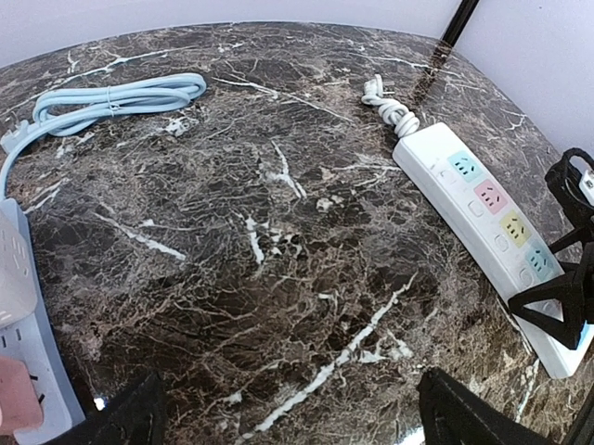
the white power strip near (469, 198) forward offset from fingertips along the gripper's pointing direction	7.9 inches
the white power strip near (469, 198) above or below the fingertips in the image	Above
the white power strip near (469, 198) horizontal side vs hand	Right
